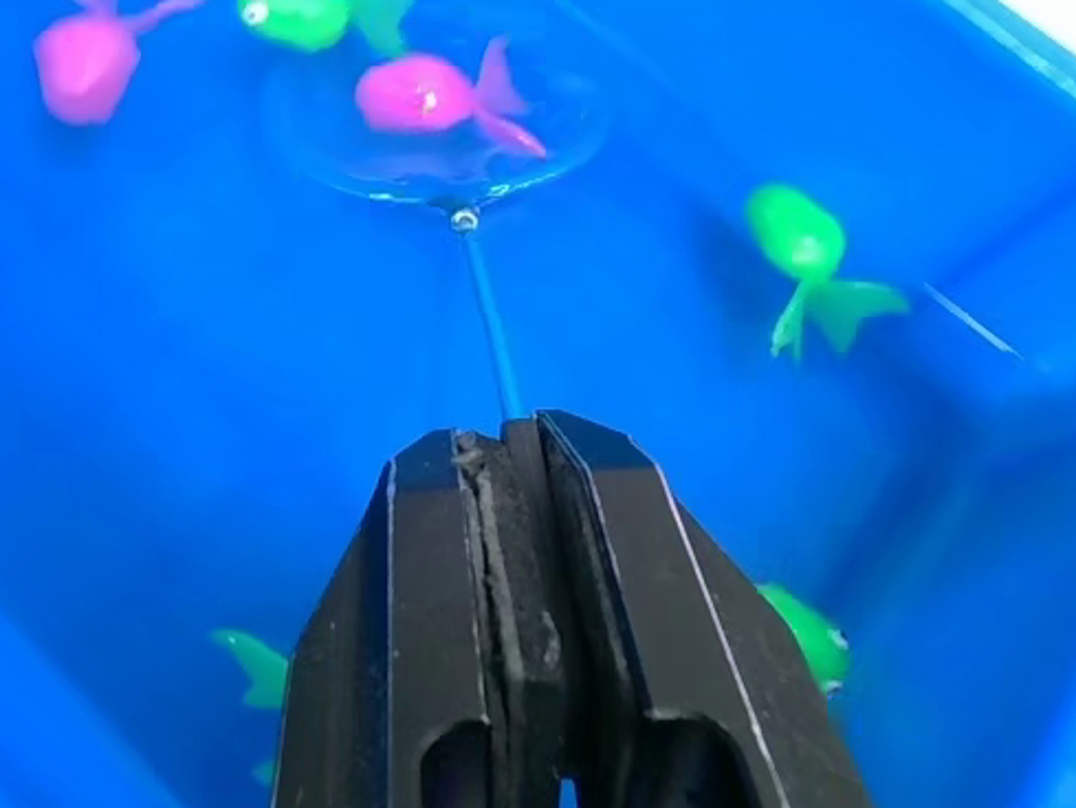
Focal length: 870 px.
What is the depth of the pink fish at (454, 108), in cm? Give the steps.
True size ≈ 3.4 cm
Endpoints: (370, 123), (520, 98)
Apparent size = sqrt((520 - 370)^2 + (123 - 98)^2) = 152 px
Distance from the camera = focal length * true size / apparent size = 870 * 3.4 / 152 = 19.5 cm
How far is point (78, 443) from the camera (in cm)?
15.6
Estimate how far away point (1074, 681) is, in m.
0.104
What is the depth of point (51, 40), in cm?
17.8
